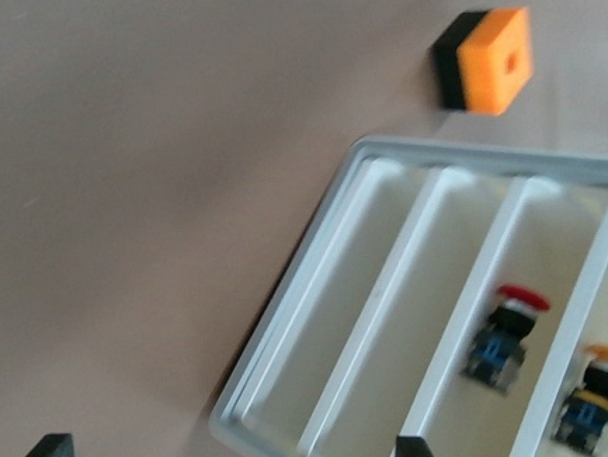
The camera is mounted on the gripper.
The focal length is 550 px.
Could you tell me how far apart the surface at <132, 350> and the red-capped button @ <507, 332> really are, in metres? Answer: In the real scene, the surface at <132, 350> and the red-capped button @ <507, 332> are separated by 0.273 metres, point to point.
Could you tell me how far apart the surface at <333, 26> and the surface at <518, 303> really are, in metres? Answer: In the real scene, the surface at <333, 26> and the surface at <518, 303> are separated by 0.261 metres, point to point.
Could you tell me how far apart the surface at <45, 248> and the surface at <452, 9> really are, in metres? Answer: In the real scene, the surface at <45, 248> and the surface at <452, 9> are separated by 0.470 metres, point to point.
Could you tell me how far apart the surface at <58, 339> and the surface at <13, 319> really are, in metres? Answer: In the real scene, the surface at <58, 339> and the surface at <13, 319> are separated by 0.032 metres, point to point.
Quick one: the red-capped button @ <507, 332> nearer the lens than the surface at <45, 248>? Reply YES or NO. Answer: NO
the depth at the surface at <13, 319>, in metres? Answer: The image puts the surface at <13, 319> at a depth of 0.300 metres.
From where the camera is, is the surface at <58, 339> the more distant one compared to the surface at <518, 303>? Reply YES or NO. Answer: NO
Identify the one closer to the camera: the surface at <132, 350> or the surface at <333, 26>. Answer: Between the surface at <132, 350> and the surface at <333, 26>, the one more in the foreground is the surface at <132, 350>.
